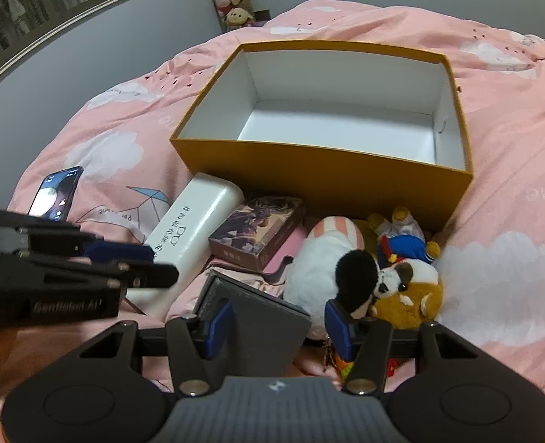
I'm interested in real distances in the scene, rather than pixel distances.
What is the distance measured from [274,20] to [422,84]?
74.7cm

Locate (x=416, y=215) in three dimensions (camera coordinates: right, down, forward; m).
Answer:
(0.145, -0.008, 0.262)

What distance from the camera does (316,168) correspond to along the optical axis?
257 millimetres

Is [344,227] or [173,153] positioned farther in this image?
[173,153]

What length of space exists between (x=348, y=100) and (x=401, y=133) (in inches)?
4.03

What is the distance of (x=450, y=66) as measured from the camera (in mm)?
263

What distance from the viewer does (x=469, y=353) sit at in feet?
0.191

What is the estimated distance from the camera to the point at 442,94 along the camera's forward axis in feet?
0.977

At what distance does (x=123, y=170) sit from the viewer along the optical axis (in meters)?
0.307

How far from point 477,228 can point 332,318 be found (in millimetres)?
182

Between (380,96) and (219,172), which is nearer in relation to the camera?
(219,172)

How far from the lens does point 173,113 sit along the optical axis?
0.372 m

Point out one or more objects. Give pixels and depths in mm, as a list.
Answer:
- dark card box (257,233): 263 mm
- lit phone (54,193): 287 mm
- small blue-clad doll (401,240): 236 mm
- dark grey box (253,320): 176 mm
- white plush (321,267): 205 mm
- empty orange box (321,161): 246 mm

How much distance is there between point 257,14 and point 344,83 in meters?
2.076

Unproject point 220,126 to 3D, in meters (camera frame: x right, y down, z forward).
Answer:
(-0.073, -0.134, 0.381)

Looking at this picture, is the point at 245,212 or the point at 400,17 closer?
the point at 245,212

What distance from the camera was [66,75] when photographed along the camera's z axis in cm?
98.6

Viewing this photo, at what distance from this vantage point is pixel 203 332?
0.097 meters
